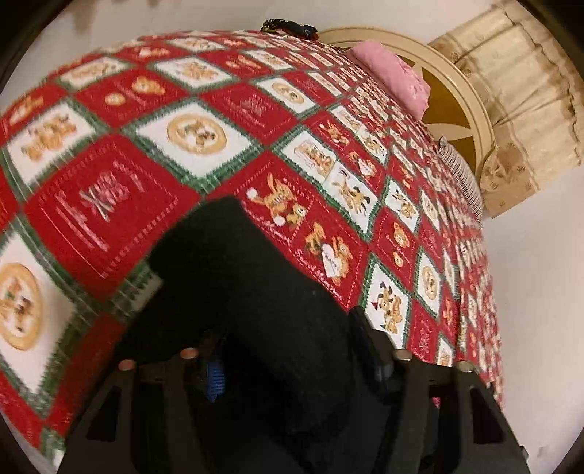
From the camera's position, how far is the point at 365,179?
29.6 cm

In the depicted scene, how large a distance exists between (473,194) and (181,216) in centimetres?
163.2

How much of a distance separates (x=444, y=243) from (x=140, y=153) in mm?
508

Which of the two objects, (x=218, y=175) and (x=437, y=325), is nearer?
(x=218, y=175)

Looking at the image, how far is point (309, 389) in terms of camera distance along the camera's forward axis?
0.08 metres

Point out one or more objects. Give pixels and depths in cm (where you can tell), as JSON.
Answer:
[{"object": "cream headboard", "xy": [471, 98]}, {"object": "pink pillow", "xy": [394, 80], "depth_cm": 84.5}]

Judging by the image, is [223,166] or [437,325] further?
[437,325]

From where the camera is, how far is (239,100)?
21.0cm

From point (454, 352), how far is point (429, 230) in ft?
0.75

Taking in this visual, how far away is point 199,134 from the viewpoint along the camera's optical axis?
0.531 feet

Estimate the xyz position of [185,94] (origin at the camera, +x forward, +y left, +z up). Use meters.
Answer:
(0.170, 0.111, 0.162)

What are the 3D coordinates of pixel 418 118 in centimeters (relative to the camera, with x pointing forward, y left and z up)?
(95.2, -69.6, 74.2)

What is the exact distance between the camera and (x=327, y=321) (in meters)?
0.10

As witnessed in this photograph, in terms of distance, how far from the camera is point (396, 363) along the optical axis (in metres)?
0.07

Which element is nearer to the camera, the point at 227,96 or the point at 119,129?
the point at 119,129

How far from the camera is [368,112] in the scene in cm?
48.0

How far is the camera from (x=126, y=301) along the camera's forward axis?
0.10 metres

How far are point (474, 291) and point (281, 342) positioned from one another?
63.9cm
